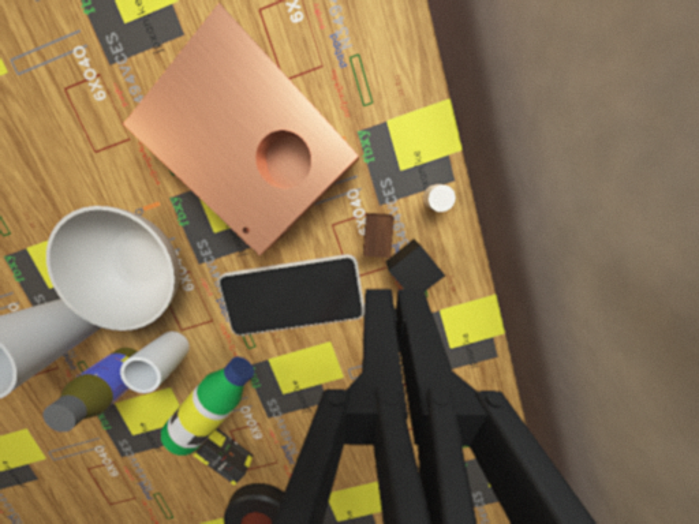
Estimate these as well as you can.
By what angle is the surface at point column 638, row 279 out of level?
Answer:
90°
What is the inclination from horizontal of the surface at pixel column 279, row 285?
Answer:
0°
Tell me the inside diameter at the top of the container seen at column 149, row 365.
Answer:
3.4 centimeters
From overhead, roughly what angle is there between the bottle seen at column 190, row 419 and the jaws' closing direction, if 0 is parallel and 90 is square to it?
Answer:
50°
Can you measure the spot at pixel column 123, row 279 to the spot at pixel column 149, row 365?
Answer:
9.9 centimeters
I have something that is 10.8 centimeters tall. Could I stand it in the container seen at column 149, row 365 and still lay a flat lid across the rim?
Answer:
No
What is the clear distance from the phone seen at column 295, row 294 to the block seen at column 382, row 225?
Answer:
1.3 centimeters
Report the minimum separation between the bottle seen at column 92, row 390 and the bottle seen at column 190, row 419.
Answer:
5.6 centimeters
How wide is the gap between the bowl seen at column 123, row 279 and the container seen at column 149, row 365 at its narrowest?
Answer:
2.6 centimeters
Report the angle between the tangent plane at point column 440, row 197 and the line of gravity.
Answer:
89°
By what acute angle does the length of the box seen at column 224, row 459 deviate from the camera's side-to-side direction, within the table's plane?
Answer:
43°
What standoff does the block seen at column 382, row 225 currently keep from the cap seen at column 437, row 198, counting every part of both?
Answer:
3.5 centimeters
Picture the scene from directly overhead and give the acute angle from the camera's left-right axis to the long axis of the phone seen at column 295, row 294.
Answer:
9°
